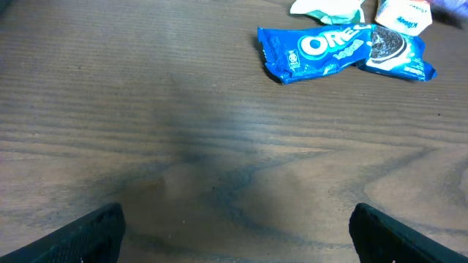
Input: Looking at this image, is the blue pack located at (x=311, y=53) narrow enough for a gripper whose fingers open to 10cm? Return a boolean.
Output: True
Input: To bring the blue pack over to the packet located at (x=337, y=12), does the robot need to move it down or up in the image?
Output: Up.
